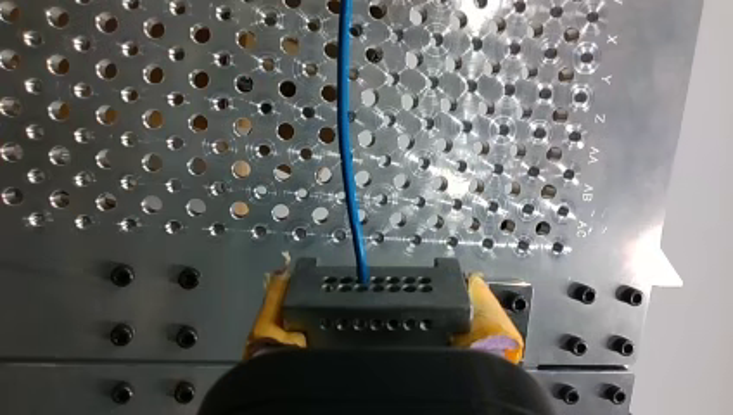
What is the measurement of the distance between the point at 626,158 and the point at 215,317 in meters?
0.233

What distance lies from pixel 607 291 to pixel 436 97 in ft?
0.484

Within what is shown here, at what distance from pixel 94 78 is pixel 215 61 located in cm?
5.3

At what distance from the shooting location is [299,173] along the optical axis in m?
0.256

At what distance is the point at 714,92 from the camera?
1.021 ft

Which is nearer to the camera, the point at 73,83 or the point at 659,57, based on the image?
the point at 73,83

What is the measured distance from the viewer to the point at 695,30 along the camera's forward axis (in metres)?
0.276

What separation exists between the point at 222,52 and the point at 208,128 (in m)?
0.035

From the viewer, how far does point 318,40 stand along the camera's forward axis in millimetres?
246

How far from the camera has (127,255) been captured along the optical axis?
0.251 m

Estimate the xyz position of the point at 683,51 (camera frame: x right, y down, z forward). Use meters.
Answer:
(0.167, -0.091, 0.276)

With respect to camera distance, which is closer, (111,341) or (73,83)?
(73,83)

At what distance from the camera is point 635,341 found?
0.304 metres

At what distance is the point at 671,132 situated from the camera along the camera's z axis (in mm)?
284

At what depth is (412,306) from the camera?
11.2cm

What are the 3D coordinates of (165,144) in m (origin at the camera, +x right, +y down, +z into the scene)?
(-0.095, -0.036, 0.244)

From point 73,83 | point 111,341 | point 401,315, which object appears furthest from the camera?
point 111,341

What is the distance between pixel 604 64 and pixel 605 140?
39 mm

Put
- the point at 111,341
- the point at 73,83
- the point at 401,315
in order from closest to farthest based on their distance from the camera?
the point at 401,315 → the point at 73,83 → the point at 111,341

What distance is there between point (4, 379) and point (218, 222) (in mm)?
129

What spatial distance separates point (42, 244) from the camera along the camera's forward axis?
0.244m

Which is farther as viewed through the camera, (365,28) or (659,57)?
(659,57)

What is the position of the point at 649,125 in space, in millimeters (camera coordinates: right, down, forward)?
(151, -52, 281)
